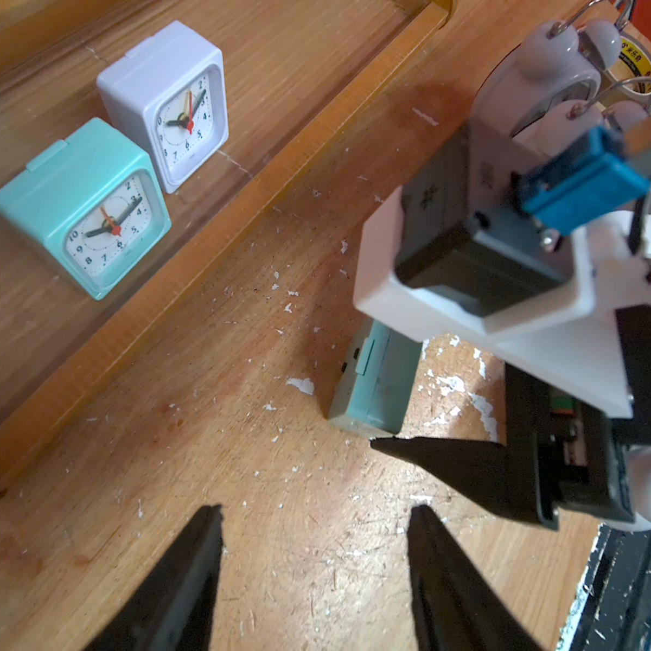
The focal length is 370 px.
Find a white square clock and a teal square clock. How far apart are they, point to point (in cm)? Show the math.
White square clock: pixel (161, 89), depth ≈ 17.9 cm
Teal square clock: pixel (82, 202), depth ≈ 15.4 cm
Offset in the image plane ≈ 6.4 cm
Depth offset = 17.9 − 15.4 = 2.5 cm
Total distance = √(offset in the image plane² + depth offset²) = √(6.4² + 2.5²) = 6.9 cm
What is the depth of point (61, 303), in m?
0.212
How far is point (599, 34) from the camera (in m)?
0.260
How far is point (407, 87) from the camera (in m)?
0.333
